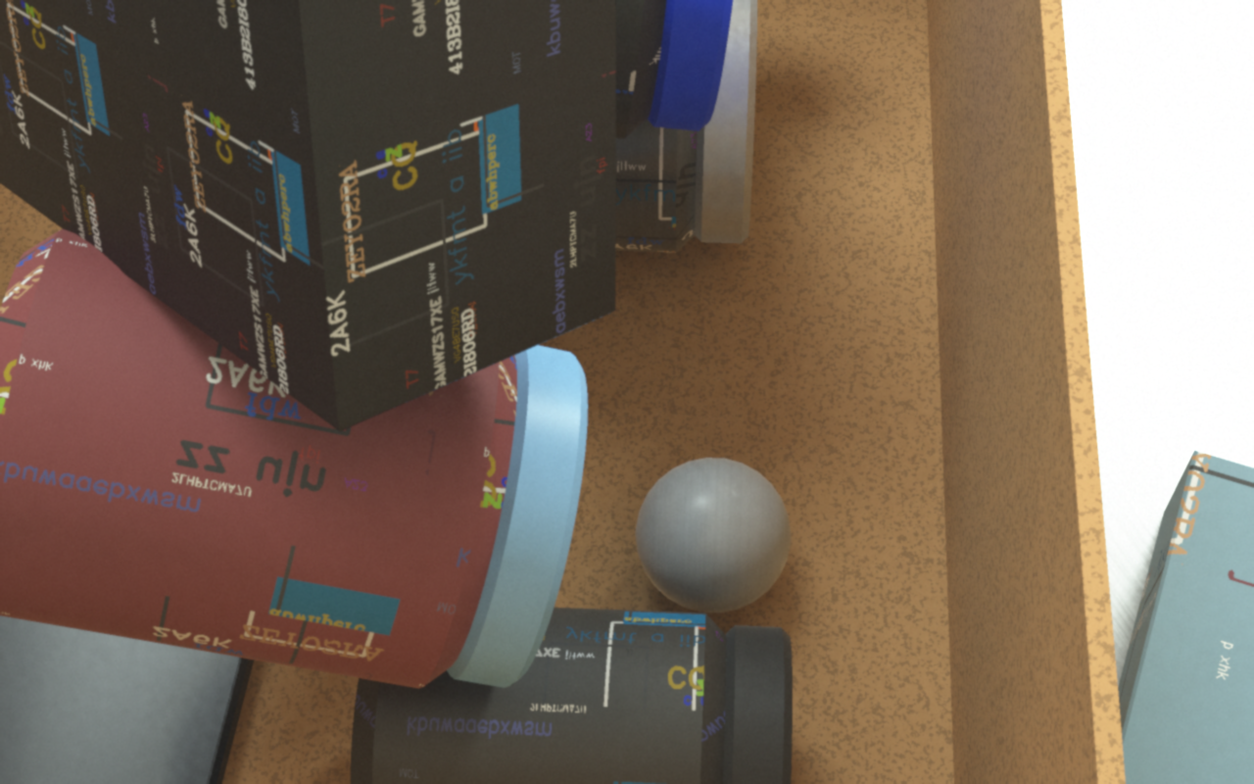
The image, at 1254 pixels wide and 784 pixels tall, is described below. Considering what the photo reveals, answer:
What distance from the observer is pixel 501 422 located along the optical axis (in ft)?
1.257

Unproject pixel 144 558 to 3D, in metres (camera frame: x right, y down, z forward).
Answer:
(-0.092, 0.032, 0.368)

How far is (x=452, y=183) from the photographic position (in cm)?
32.5

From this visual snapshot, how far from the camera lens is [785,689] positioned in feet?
1.415

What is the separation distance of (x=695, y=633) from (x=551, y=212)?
0.134 m

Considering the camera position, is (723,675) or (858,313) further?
(858,313)

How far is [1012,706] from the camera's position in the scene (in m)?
0.398

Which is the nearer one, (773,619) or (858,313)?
(773,619)

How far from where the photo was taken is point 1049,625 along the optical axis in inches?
14.13

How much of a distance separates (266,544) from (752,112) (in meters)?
0.200

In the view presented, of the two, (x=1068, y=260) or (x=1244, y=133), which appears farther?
(x=1244, y=133)

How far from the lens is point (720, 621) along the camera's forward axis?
0.507 meters

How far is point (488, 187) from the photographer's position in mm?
331

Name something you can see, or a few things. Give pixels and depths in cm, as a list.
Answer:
- ball (713, 535): 47.8 cm

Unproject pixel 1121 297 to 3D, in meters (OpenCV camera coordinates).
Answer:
(0.143, -0.027, 0.558)

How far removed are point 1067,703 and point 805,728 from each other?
0.521ft

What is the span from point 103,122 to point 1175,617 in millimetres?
275

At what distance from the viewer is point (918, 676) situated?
0.498 metres
